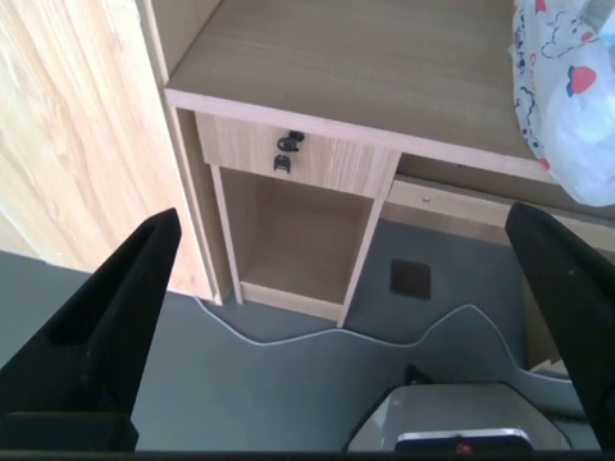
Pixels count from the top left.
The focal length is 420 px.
From the lens, the locked drawer located at x=278, y=153 is about 0.582 metres away.
In real life, the locked drawer located at x=278, y=153 is about 0.274 metres long.
Going straight from the locked drawer located at x=278, y=153 to the bag located at x=600, y=104 covers 0.365 metres.
